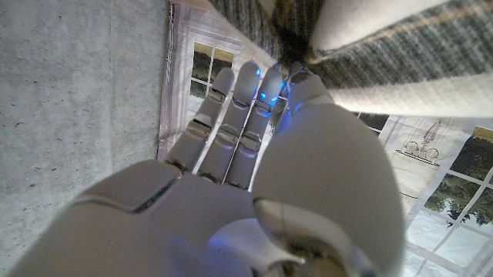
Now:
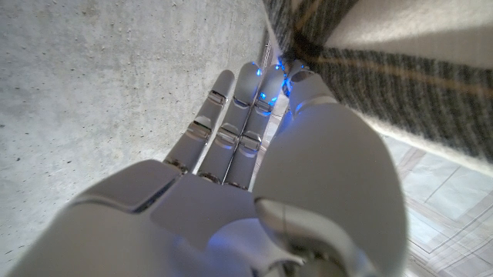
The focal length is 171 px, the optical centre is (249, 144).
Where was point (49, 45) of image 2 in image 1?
out of view
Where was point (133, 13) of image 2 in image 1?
out of view
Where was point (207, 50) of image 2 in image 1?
[72, 57]
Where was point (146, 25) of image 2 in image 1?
out of view
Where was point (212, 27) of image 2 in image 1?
[75, 28]
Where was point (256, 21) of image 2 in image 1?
[149, 32]
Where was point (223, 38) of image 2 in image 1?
[98, 44]
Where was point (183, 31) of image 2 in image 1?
[14, 27]
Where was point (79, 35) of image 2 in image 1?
out of view
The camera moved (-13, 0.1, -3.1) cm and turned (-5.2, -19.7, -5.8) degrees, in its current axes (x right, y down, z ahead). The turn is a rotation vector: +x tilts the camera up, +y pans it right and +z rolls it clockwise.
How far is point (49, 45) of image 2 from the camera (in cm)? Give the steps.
Match in image 1: out of view, so can't triangulate
Depth ≈ 34.9 cm
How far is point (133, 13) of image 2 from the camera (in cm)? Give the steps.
Match in image 1: out of view, so can't triangulate
Depth ≈ 42.4 cm
